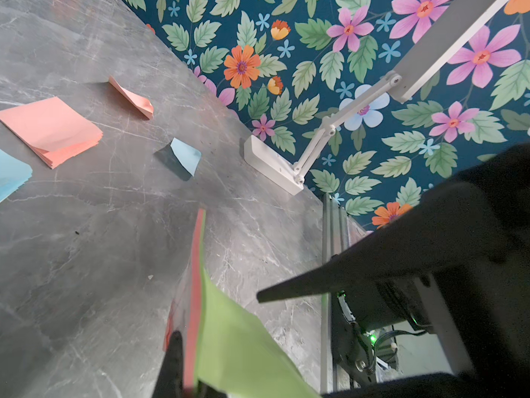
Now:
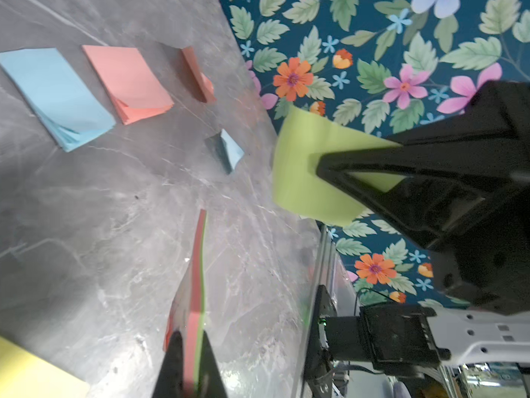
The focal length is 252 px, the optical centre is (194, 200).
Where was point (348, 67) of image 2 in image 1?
[287, 34]
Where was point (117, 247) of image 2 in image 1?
[59, 288]
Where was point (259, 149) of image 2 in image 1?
[223, 143]
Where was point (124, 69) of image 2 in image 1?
[44, 119]
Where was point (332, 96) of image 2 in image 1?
[284, 67]
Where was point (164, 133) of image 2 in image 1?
[102, 162]
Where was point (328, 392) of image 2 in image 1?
[367, 368]
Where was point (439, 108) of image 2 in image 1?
[391, 36]
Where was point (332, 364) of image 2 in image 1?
[367, 337]
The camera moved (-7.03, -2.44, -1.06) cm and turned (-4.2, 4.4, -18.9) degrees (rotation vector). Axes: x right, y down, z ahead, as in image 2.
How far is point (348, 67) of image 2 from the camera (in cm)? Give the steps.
In image 1: (287, 34)
Lens distortion: small, but non-square pixels can throw off triangulation
Estimated depth ~ 54.7 cm
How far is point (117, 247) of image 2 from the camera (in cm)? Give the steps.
In image 1: (59, 288)
Lens distortion: small, but non-square pixels can throw off triangulation
Estimated depth ~ 19.9 cm
